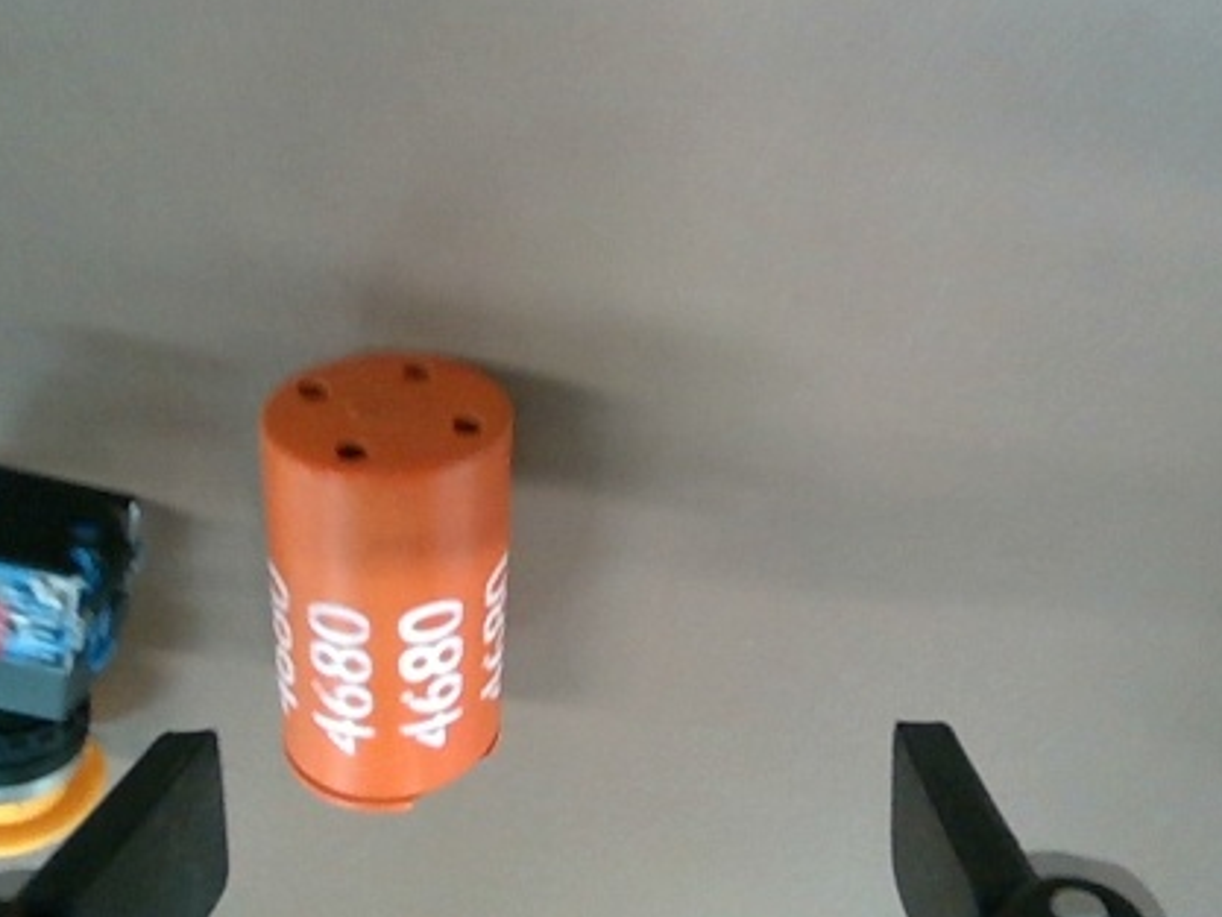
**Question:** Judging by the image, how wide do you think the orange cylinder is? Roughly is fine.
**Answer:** 4 centimetres

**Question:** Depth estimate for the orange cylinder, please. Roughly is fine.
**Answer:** 20 centimetres

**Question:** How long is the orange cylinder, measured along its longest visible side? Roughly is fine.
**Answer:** 9 centimetres

